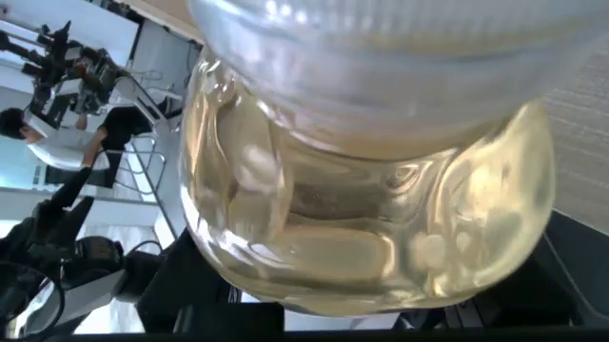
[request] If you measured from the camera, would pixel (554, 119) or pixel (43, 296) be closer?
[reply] Pixel (554, 119).
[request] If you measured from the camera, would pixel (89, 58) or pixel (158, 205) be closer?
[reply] Pixel (89, 58).
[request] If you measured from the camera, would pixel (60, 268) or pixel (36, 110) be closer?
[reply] Pixel (60, 268).
